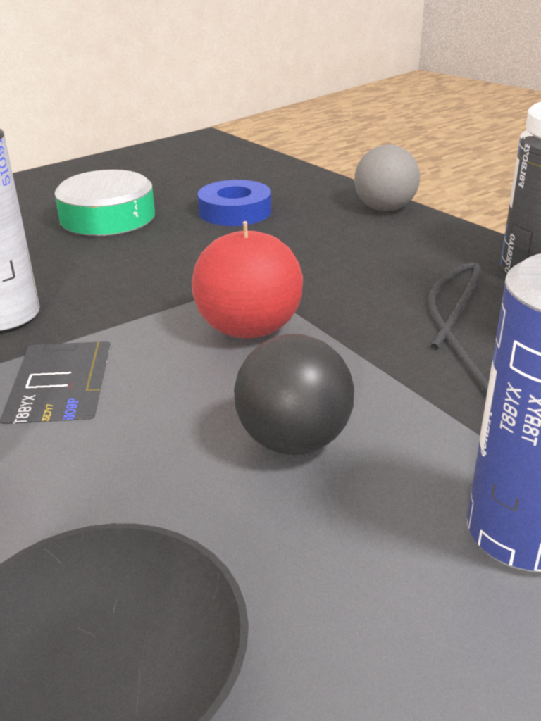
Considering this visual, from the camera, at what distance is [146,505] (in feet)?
1.25

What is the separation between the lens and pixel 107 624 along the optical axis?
316 mm

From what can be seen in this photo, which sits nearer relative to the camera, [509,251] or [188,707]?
[188,707]

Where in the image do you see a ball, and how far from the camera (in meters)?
[387, 177], 0.668 meters

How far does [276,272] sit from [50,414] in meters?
0.16

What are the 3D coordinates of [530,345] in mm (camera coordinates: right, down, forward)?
(96, -6, 284)

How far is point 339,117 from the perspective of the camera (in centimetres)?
331.5

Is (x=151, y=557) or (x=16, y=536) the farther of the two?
(x=16, y=536)

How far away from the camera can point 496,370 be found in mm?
307

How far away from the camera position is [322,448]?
1.363 ft

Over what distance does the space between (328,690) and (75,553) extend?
121mm

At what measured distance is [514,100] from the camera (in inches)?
137.83

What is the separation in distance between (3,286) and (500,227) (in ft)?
6.52

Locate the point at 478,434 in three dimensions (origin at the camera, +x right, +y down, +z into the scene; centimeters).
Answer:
(11.6, 4.1, 42.8)

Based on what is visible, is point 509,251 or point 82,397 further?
point 509,251

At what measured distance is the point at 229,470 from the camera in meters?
0.40

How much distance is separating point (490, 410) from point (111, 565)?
0.571ft

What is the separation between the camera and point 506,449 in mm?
312
